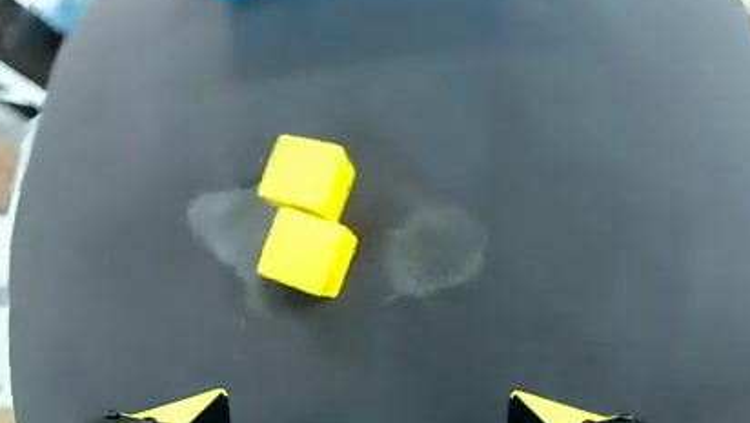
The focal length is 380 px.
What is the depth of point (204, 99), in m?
0.214
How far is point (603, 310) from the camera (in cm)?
16.0
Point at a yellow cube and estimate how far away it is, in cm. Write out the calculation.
Location: (306, 254)
Endpoints: (295, 289), (318, 220)
Span in the image = sqrt((318 - 295)^2 + (289 - 220)^2) = 73 px
True span: about 3.0 cm
Distance = focal length * true span / span in the image = 380 * 3.0 / 73 = 15.6 cm
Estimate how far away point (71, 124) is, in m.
0.237
